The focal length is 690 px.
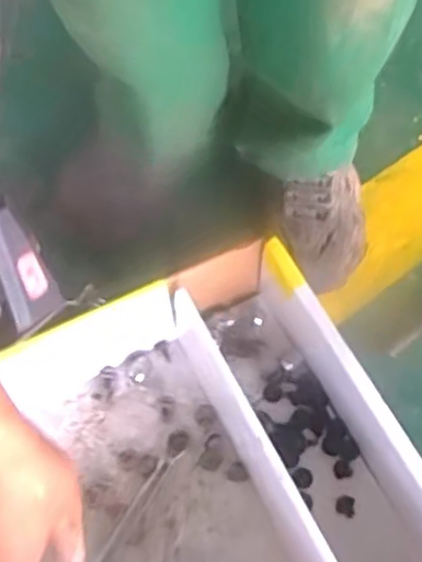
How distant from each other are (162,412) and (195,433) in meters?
0.038

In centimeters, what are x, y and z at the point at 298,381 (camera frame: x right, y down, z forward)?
(8.7, 9.8, 68.6)

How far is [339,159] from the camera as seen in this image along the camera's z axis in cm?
74.0

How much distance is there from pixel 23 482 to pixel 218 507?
0.290m

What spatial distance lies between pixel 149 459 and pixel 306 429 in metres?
0.150

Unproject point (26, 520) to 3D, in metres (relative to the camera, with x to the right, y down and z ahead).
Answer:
(-0.103, 0.134, 0.403)

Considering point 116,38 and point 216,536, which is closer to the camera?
point 116,38

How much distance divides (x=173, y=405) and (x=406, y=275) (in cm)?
28.8

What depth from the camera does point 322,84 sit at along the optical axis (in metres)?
0.592

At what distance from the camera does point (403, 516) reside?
633mm

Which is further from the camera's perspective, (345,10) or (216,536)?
(216,536)

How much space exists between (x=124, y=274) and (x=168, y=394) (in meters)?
0.152

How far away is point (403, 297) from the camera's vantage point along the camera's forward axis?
29.07 inches

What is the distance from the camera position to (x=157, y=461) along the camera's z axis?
66.2 centimetres

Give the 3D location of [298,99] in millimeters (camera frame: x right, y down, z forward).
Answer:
(83, -172, 639)

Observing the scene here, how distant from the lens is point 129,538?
63.9cm

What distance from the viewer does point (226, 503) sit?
0.647 m

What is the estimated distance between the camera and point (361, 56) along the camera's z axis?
558 mm

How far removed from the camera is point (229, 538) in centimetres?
63.3

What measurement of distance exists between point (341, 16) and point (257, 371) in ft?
1.140
